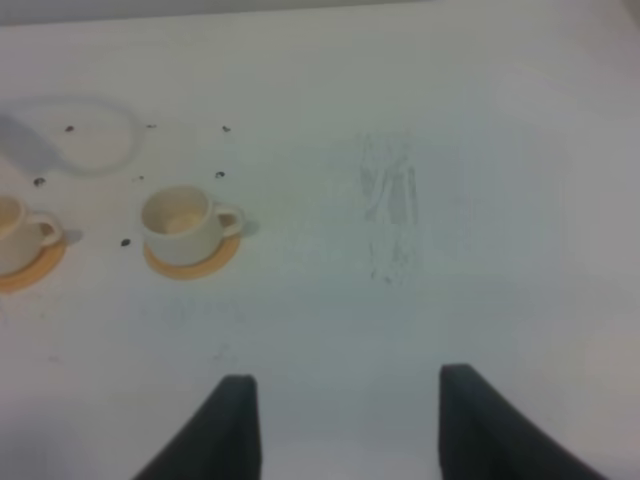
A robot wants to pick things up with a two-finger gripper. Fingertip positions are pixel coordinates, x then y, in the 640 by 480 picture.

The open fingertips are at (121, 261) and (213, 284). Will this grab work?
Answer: No

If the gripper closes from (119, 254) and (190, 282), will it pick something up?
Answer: No

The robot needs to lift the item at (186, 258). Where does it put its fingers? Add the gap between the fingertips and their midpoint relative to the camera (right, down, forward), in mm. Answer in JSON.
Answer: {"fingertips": [[130, 238], [218, 263]], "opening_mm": 75, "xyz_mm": [-106, 5, 442]}

